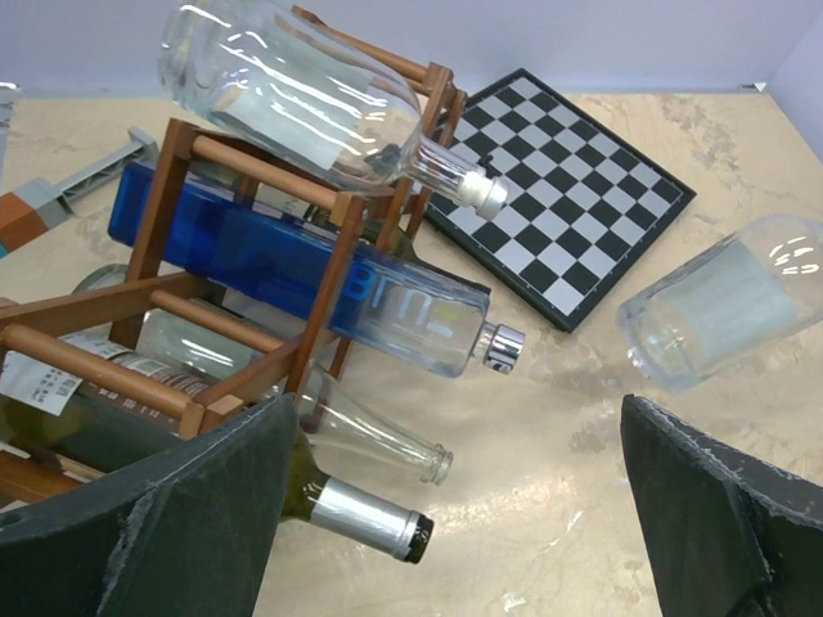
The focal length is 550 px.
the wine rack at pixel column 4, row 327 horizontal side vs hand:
left
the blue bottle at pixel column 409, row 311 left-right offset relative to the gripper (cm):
5 to the left
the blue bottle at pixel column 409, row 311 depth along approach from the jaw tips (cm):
18
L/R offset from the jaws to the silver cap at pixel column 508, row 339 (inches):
1 to the right
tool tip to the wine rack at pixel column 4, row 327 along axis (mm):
84
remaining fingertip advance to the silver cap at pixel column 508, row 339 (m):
0.17
